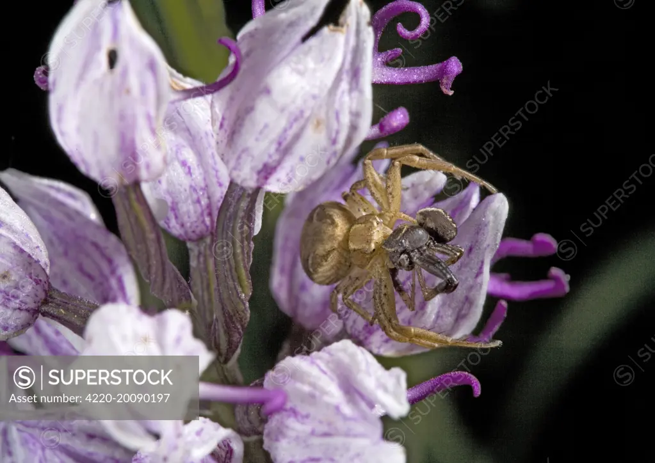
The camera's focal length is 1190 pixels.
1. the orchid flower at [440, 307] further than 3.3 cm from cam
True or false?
true
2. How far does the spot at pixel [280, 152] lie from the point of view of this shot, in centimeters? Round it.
around 6 cm
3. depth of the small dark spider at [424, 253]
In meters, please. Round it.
around 0.07 m
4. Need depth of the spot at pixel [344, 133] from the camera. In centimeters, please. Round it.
around 6 cm
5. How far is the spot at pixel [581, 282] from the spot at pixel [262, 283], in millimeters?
around 21 mm
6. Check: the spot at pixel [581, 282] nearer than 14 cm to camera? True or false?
true
